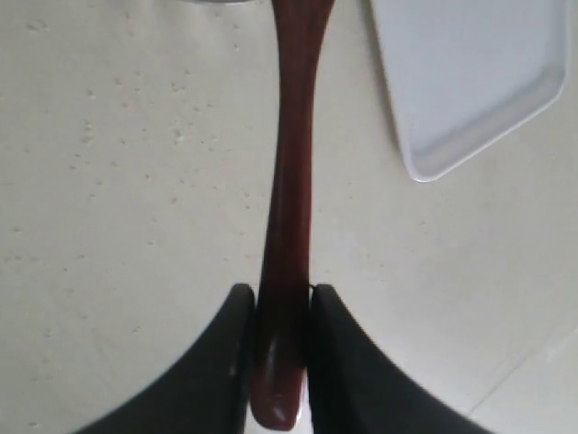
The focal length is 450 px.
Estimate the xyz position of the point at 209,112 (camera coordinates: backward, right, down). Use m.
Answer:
(-0.277, -0.049, -0.064)

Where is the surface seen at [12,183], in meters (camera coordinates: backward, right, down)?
(-0.238, -0.145, -0.018)

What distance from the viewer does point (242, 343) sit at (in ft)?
0.29

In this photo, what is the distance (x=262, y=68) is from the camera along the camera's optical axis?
11.15 inches

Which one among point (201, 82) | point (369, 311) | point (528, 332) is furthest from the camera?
point (528, 332)

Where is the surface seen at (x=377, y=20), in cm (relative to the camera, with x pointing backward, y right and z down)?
(-30.4, 6.0, -13.3)

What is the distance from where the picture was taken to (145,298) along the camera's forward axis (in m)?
0.30

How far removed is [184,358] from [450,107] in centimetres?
34.8

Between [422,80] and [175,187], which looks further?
[422,80]

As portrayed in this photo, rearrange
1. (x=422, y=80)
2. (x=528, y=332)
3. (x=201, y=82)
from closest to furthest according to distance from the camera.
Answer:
(x=201, y=82)
(x=422, y=80)
(x=528, y=332)

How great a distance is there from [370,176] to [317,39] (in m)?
0.26

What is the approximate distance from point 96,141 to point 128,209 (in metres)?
0.04

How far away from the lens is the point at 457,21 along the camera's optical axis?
13.53 inches

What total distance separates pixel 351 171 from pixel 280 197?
246mm

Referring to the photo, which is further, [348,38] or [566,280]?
[566,280]

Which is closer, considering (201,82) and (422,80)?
(201,82)

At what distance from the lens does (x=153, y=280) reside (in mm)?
298

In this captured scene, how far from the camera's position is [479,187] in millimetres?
430

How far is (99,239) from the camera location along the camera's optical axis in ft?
0.89

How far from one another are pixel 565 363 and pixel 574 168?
12.57 inches

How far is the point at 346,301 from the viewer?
0.40m

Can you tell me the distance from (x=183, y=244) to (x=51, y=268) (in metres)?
0.08

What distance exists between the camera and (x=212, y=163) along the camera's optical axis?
28.9 cm
